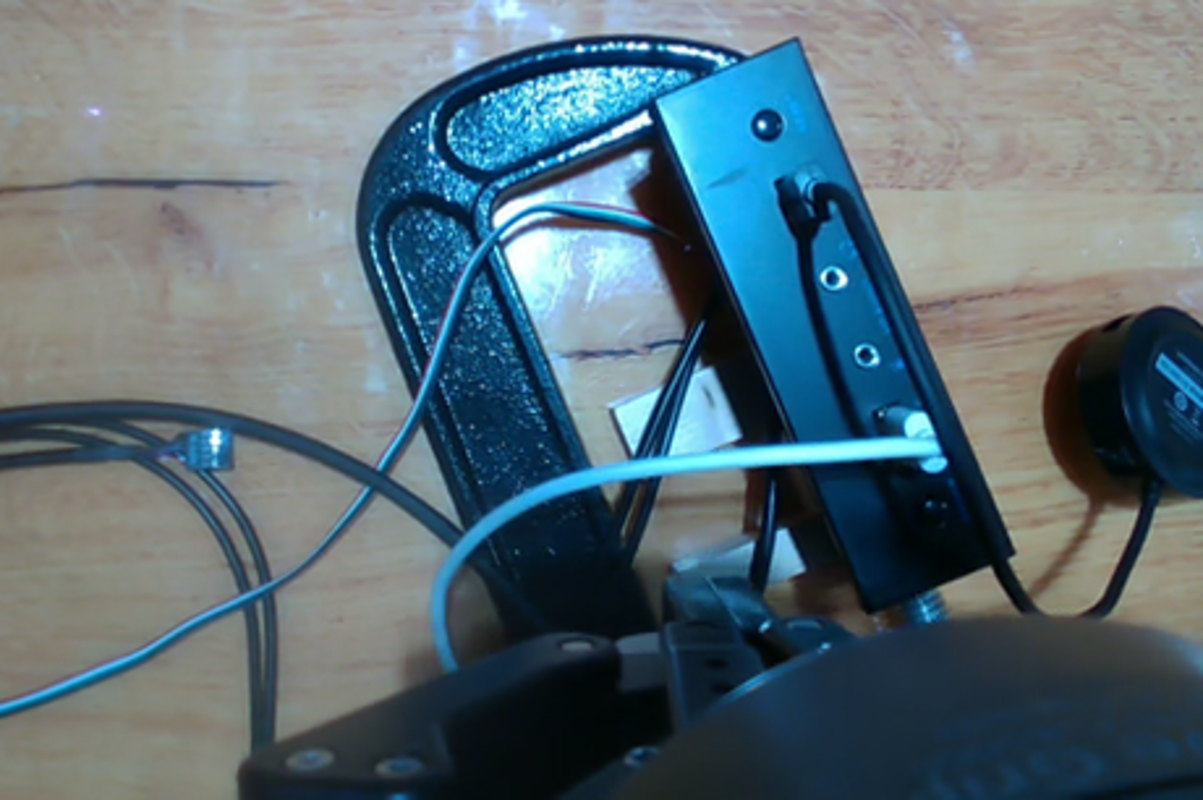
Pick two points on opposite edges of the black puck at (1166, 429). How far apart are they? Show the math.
Physical size ~ 5.6 cm
Endpoints: (1134, 314), (1185, 492)
Apparent size = sqrt((1185 - 1134)**2 + (492 - 314)**2) = 185 px
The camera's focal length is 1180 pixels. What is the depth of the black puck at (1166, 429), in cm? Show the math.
Depth = focal length * physical size / apparent size = 1180 * 5.6 / 185 = 35.7 cm
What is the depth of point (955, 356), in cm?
39.4
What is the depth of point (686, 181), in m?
0.321
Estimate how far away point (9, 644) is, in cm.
39.2
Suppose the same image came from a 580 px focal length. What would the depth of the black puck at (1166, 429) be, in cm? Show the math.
Depth = focal length * physical size / apparent size = 580 * 5.6 / 185 = 17.6 cm
